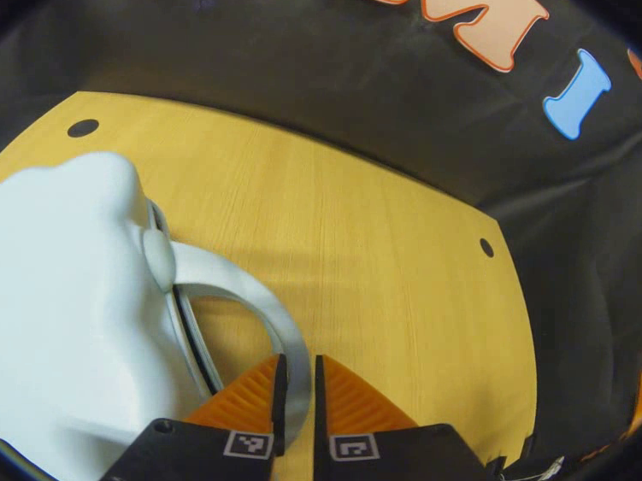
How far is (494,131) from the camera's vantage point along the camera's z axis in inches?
15.53

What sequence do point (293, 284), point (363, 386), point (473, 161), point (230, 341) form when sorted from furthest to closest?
point (473, 161)
point (293, 284)
point (230, 341)
point (363, 386)

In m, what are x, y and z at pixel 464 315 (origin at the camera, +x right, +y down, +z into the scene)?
(0.234, 0.135, 0.385)

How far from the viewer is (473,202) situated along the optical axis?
574 millimetres

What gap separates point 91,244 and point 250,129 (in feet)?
1.239

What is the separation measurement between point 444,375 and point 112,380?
1.224 feet

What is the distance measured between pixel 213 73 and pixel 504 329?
2.361 ft

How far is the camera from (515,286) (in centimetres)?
51.6

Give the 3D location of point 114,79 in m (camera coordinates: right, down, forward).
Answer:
(-0.363, -0.337, 0.298)

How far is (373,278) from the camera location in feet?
1.134

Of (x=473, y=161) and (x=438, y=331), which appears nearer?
(x=438, y=331)

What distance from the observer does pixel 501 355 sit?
0.373 m

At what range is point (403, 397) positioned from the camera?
26.4 centimetres

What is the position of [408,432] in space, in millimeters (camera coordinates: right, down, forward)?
(29, 69, 63)

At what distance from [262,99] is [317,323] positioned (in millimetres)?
383

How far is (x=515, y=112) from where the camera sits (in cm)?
34.9

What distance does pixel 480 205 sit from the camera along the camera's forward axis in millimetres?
583

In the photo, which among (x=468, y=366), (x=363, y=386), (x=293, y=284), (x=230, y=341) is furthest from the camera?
(x=468, y=366)

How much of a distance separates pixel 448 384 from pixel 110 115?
2.281 ft

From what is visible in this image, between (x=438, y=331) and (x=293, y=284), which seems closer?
(x=293, y=284)

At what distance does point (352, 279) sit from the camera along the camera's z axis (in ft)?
1.087

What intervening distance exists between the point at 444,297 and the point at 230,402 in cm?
38.0

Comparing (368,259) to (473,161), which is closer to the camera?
(368,259)
